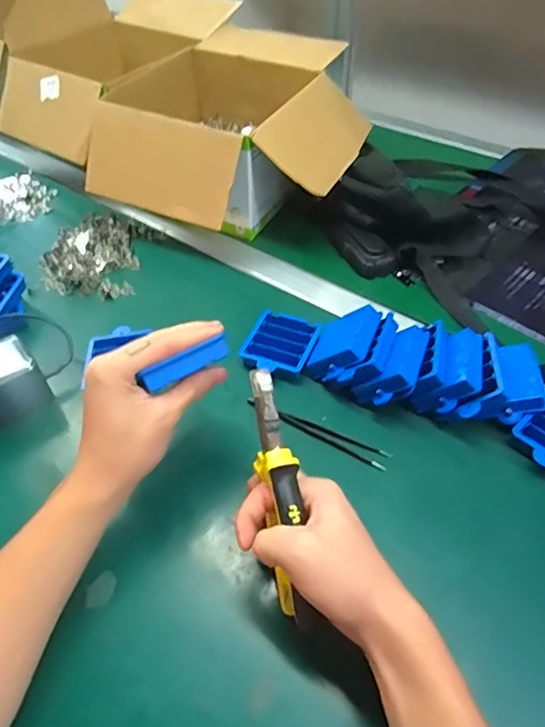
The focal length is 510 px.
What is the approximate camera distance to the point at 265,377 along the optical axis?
0.343 m

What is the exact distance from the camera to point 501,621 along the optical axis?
0.355 metres

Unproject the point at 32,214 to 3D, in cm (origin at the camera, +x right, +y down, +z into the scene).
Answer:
(-33.0, -20.5, 70.1)

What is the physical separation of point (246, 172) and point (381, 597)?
18.16 inches

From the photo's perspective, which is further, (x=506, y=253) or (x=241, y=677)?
(x=506, y=253)

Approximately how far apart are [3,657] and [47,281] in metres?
0.411

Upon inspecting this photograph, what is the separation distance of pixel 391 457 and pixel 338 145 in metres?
0.382

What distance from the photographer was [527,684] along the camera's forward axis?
1.082 ft

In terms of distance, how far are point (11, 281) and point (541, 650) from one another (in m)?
0.570

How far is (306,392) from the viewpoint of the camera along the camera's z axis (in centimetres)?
47.6

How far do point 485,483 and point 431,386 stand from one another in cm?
8.9

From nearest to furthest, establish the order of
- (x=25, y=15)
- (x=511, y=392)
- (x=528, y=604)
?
(x=528, y=604), (x=511, y=392), (x=25, y=15)

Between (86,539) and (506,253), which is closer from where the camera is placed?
(86,539)

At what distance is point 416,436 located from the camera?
0.450 m

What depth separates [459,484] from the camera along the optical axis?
417 millimetres

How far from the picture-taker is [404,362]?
0.433 meters

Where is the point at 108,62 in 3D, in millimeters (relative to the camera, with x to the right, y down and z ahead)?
(-278, -510, 864)

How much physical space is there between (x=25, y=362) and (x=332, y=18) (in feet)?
2.373

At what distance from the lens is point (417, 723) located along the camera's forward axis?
0.845ft

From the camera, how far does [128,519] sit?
445 mm

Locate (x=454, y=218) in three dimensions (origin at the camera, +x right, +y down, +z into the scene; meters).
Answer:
(0.204, -0.163, 0.573)

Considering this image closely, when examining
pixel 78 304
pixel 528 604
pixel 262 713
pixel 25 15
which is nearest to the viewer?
pixel 262 713

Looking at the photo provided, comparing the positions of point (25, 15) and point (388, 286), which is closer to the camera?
point (388, 286)
